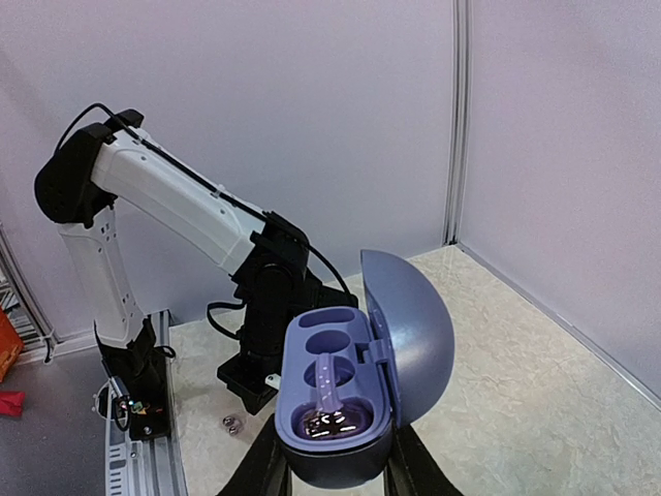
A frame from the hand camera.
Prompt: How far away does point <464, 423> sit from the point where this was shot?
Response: Looks like 0.444m.

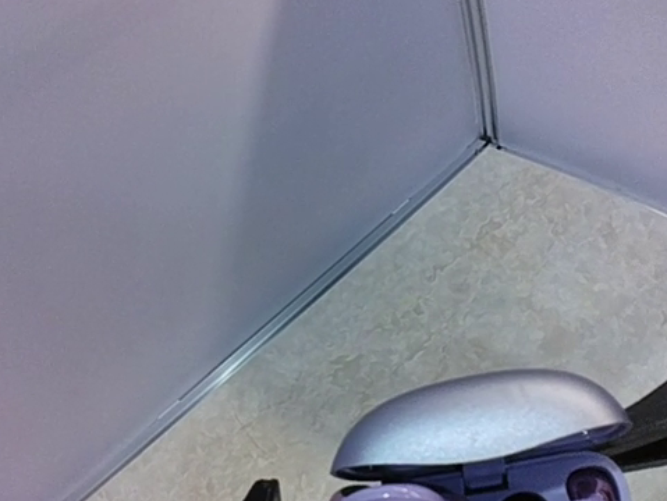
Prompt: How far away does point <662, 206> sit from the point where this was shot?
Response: Looks like 0.673m.

